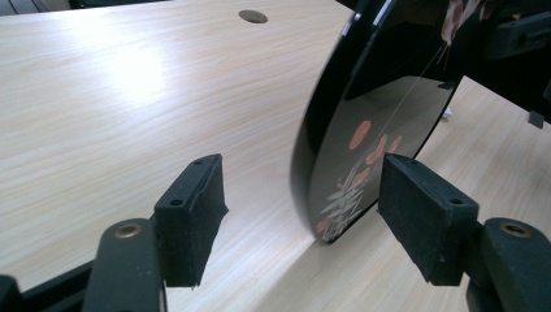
- range to the spot at 98,109: 26 centimeters.
- the spot at 13,69 depth: 27 centimeters.
- the spot at 79,64 vs the spot at 377,282 farther: The spot at 79,64.
- d(the spot at 215,33, the spot at 13,69): 24 centimeters.
- dist the spot at 98,109 to the spot at 377,282: 29 centimeters.
- depth separation the spot at 408,181 to the spot at 215,33: 33 centimeters.
- range to the spot at 343,263: 22 centimeters.
- line length the spot at 79,64 to the spot at 343,263: 33 centimeters.
